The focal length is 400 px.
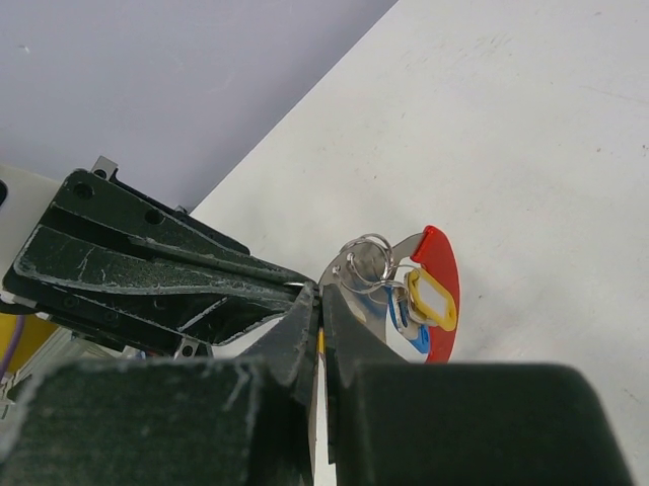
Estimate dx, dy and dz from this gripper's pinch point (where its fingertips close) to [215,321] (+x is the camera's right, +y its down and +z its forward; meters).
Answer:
(-0.054, 0.020, 0.048)

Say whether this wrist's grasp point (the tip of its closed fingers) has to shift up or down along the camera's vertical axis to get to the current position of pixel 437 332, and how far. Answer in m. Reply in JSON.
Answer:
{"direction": "down", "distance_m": 0.028}

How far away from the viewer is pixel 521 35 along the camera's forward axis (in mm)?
422

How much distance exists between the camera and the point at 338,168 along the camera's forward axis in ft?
1.633

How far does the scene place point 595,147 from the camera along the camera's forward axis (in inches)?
12.03

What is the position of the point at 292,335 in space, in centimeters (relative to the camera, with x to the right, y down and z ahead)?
(-0.8, 2.1, 9.4)

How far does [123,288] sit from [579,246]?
28.6cm

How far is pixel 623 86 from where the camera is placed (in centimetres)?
31.9

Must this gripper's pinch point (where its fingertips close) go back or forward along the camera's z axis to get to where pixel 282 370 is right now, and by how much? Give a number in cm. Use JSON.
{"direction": "back", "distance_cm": 7.8}

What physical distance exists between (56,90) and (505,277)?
0.646 metres

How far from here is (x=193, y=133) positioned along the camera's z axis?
0.679 m

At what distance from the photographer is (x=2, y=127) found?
0.567 metres

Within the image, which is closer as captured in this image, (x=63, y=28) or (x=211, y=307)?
(x=211, y=307)

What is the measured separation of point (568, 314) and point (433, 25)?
0.449m

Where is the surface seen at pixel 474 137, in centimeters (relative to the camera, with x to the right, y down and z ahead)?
(14.6, -10.8, 38.8)

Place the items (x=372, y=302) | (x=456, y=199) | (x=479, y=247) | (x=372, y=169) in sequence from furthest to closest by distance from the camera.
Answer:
1. (x=372, y=169)
2. (x=456, y=199)
3. (x=479, y=247)
4. (x=372, y=302)

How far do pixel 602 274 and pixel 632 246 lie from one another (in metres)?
0.026

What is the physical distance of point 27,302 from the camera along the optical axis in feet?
0.557

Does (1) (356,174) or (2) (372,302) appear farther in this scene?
(1) (356,174)

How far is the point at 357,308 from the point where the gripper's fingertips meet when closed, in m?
0.030

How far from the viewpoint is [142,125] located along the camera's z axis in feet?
2.101

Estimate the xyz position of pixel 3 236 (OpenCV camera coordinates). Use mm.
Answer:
(-136, -4, 164)

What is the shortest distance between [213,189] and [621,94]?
22.58 inches

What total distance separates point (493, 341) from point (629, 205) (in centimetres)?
13.3

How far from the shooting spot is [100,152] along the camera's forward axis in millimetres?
637

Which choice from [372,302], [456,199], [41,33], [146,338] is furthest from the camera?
[41,33]

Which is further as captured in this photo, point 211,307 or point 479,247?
point 479,247
